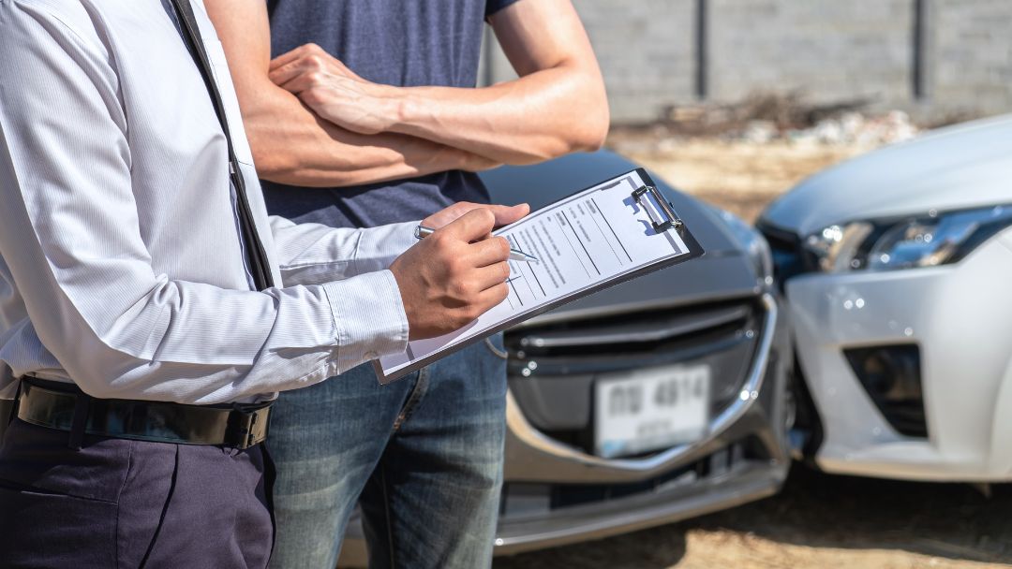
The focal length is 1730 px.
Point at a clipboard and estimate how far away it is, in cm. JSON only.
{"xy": [652, 226], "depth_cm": 177.3}
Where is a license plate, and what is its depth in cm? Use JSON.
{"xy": [650, 409], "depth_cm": 300.3}
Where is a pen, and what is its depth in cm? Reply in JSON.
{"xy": [513, 252], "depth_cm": 178.6}
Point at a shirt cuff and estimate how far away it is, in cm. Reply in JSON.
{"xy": [367, 317], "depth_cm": 165.9}
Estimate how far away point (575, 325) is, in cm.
297.6
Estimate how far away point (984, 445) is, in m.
3.164
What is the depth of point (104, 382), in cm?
160.8
